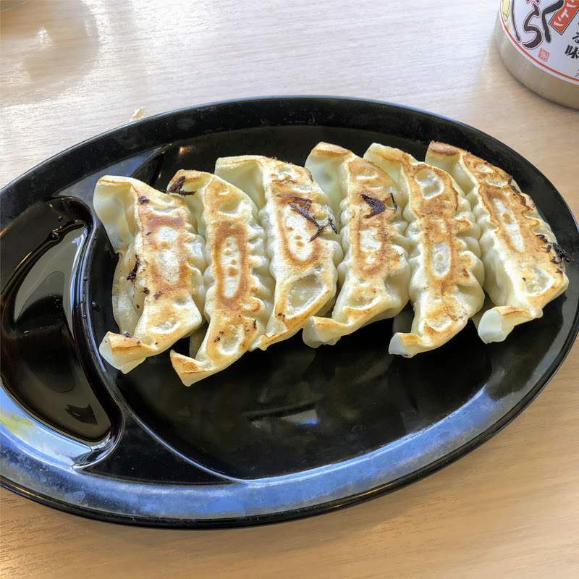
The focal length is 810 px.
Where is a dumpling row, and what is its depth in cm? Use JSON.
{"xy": [318, 251], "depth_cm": 31.1}
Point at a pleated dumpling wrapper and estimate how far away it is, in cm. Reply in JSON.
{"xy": [226, 273], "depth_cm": 30.9}
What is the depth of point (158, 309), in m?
0.301
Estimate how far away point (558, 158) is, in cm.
39.3
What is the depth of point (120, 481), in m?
0.280
